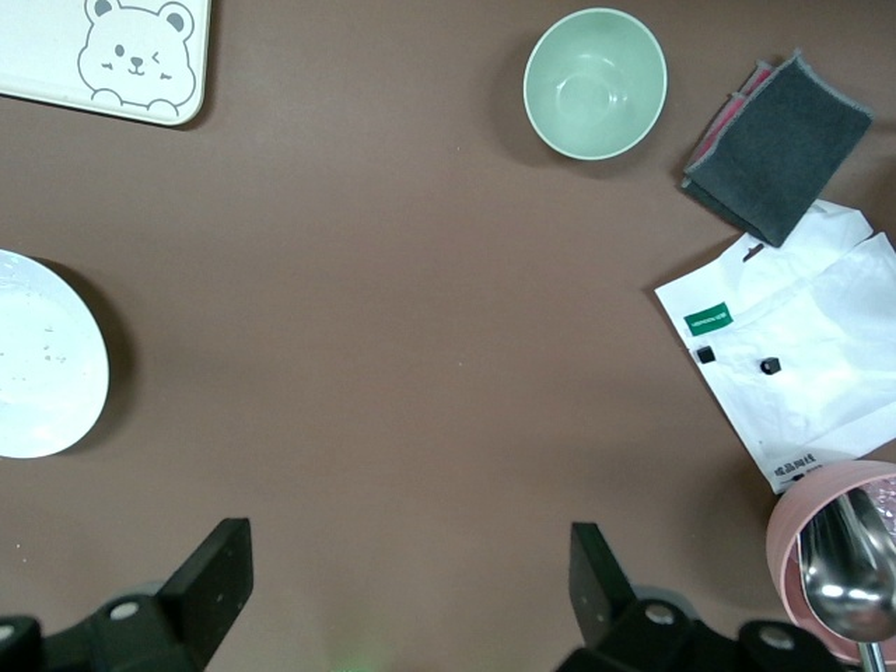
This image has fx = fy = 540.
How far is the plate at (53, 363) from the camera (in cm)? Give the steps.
Actual span: about 19.4 cm
Edge pixels: (54, 273), (54, 452)
Span in the image = 452 - 273 = 179 px
Distance from the camera = focal length * actual span / span in the image = 540 * 19.4 / 179 = 58.5 cm
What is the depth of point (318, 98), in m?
0.52
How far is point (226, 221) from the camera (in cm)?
55.0
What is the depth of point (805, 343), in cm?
54.1
